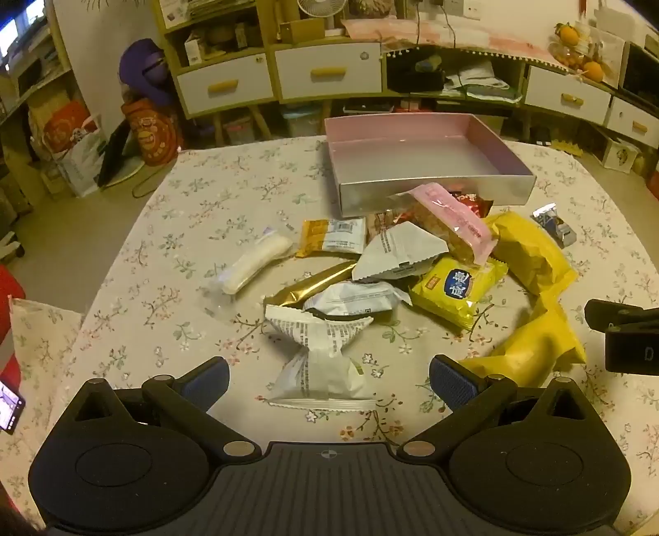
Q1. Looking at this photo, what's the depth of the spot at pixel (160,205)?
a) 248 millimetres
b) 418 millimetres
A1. b)

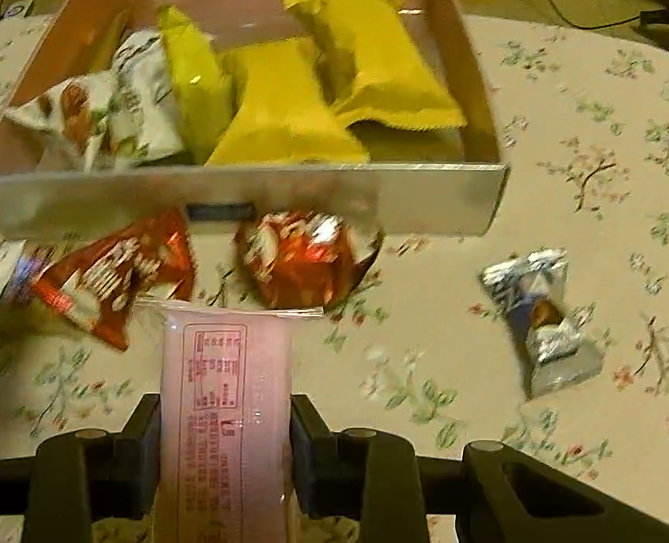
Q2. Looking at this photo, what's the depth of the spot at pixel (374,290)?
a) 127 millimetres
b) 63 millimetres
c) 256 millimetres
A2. c)

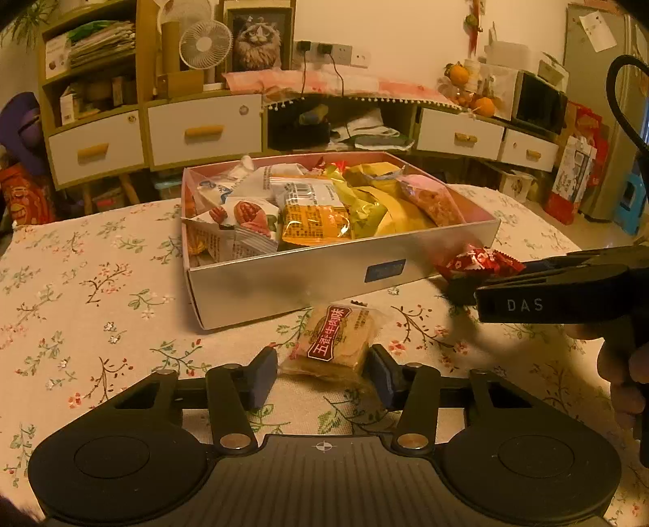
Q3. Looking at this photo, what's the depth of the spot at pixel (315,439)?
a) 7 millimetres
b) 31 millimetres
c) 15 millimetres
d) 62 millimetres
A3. d)

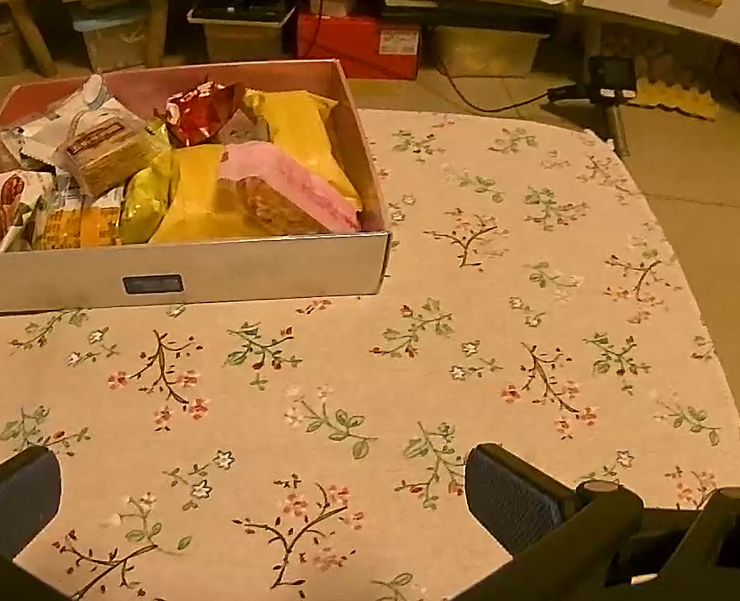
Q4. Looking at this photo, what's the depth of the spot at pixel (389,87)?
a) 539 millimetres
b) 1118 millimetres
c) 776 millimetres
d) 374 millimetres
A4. b)

